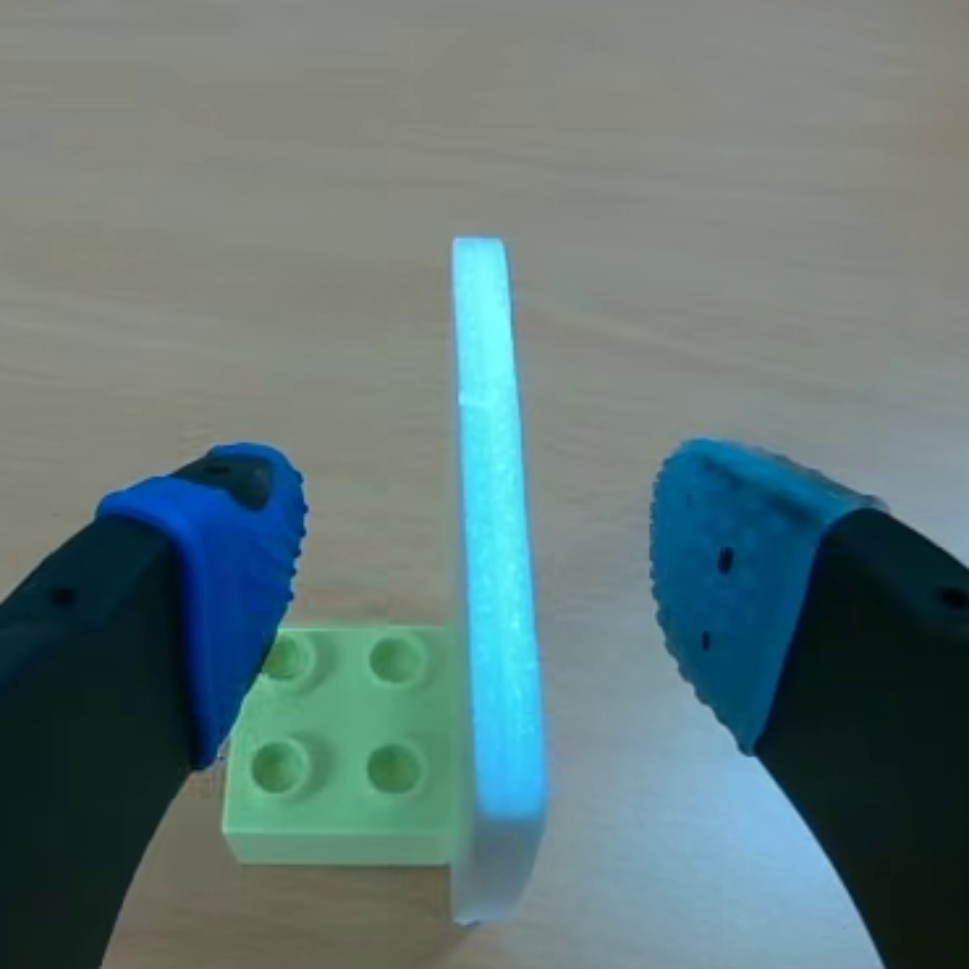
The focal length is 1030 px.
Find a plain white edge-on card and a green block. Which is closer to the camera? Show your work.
Plain white edge-on card: pixel (483, 475), depth: about 9.3 cm
Green block: pixel (344, 737), depth: about 14.6 cm
Comparison: 9.3 < 14.6
Answer: plain white edge-on card
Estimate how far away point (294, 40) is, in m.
0.28
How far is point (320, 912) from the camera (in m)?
0.15
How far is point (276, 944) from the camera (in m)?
0.15
